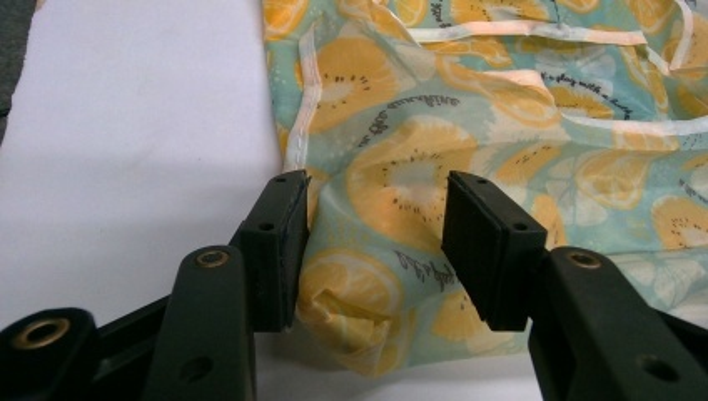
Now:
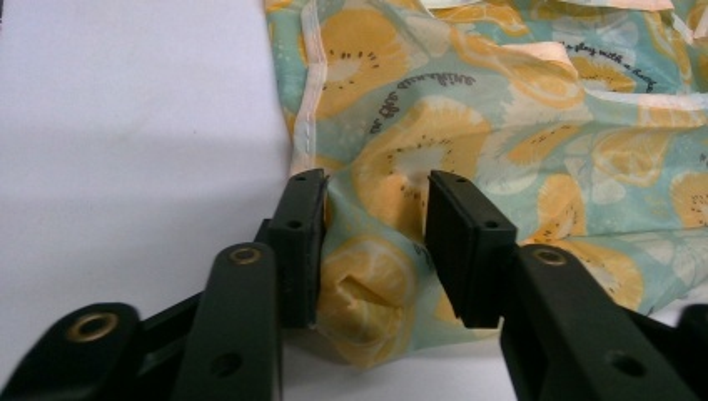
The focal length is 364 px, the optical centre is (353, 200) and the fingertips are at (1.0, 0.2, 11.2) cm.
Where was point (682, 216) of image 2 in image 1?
[662, 238]
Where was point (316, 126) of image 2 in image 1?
[308, 140]
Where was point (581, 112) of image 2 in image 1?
[559, 133]
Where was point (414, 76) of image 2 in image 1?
[404, 98]
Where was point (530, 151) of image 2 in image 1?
[516, 171]
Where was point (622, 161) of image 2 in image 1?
[603, 185]
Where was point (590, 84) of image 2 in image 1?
[570, 112]
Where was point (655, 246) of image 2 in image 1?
[637, 267]
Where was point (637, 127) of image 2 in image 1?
[613, 150]
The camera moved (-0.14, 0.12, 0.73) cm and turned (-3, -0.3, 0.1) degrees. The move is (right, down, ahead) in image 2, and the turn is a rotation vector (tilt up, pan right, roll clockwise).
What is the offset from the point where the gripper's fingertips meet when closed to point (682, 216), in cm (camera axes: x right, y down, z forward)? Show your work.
In image 1: (662, 238)
Lens distortion: small
Corrected for the turn = (662, 238) rotated by (3, 0.3, -0.1) degrees = (664, 218)
Shift in x = 664 - 682 = -18 px
Pixels from centre = 664 - 353 = 311 px
Depth = (focal length × move right - pixels from centre × move ahead) / shift = (364 × (-0.14) - 311 × 0.73) / (-18) = (-50.96 - 227.03) / (-18) = -277.99 / (-18) = 15.4 cm
Right of the camera ≈ 14.1 cm
Down from the camera ≈ 0.7 cm
Offset = (right, down, depth) - fingertips = (14.1, 0.7, 15.4) - (1.0, 0.2, 11.2) = (13.1, 0.5, 4.2) cm
Is that point where the fingertips would close? no
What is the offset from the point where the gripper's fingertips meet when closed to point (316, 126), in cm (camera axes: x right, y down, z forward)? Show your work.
In image 1: (308, 140)
Lens distortion: small
Corrected for the turn = (308, 140) rotated by (3, 0.3, -0.1) degrees = (309, 120)
Shift in x = 309 - 316 = -7 px, too small to triangulate
Estimated depth ≈ 11.8 cm
Right of the camera = (x - centre x) × depth / focal length = (316 - 353) × 11.8 / 364 = -1.2 cm
Down from the camera = (y - centre y) × depth / focal length = (126 - 200) × 11.8 / 364 = -2.4 cm
Offset = (right, down, depth) - fingertips = (-1.2, -2.4, 11.8) - (1.0, 0.2, 11.2) = (-2.2, -2.6, 0.6) cm
Is that point where the fingertips would close? no
